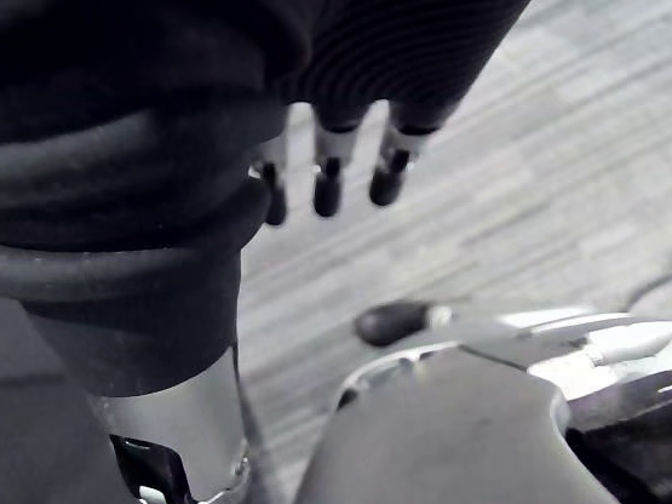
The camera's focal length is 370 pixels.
| further back: the surface at column 194, row 433 or the surface at column 85, row 145 | The surface at column 194, row 433. |
| less depth (the surface at column 521, row 4 vs the surface at column 550, row 164) | The surface at column 521, row 4. |
| the surface at column 451, row 200 camera distance | 24.9 inches. |
| camera-to-surface at column 517, row 75 distance | 25.9 inches. |
| camera range to the surface at column 453, row 3 | 2.9 inches. |
